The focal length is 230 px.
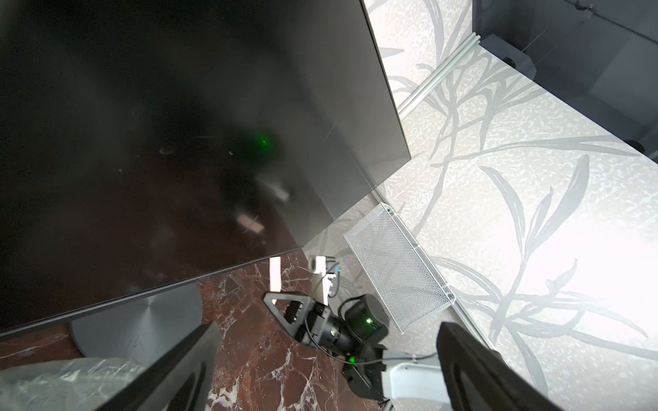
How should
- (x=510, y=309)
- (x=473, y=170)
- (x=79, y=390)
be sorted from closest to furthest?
(x=79, y=390) < (x=510, y=309) < (x=473, y=170)

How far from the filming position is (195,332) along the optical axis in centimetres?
8.5

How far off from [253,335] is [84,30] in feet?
1.981

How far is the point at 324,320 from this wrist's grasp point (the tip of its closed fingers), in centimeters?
32.8

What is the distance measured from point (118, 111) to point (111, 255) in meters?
0.138

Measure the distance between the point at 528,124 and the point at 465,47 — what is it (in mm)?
322

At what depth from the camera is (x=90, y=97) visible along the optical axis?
96 millimetres

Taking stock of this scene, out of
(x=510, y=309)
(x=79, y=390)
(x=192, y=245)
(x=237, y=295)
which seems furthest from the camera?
(x=510, y=309)

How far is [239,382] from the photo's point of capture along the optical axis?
1.545 feet

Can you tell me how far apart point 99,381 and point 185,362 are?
14.6 cm

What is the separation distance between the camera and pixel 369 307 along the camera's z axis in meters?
0.415

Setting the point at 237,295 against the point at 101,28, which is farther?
the point at 237,295

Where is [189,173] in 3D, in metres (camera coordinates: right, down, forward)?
(-0.099, -0.021, 0.165)

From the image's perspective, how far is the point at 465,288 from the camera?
2.364ft

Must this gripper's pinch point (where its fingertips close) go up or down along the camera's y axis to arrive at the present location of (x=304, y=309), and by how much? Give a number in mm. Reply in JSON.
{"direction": "down", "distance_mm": 122}

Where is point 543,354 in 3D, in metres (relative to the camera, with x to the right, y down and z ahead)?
(0.574, 0.376, 0.614)

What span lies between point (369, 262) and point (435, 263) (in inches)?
8.65

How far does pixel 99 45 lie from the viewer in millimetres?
85

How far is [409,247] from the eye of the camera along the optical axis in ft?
2.586

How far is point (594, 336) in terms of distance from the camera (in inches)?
22.55

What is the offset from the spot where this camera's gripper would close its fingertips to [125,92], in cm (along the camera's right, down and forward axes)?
(-9.0, -9.7, 0.7)

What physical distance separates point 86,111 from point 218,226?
0.164 m

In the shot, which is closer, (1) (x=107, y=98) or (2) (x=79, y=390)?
(1) (x=107, y=98)

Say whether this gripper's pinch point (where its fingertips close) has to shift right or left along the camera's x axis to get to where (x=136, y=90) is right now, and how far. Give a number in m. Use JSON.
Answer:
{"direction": "left", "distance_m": 0.086}

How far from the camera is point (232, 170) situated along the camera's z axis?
19.1 centimetres

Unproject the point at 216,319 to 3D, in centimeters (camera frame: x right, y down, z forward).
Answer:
(-24.9, 24.1, 51.6)

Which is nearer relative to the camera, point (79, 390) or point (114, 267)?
point (79, 390)
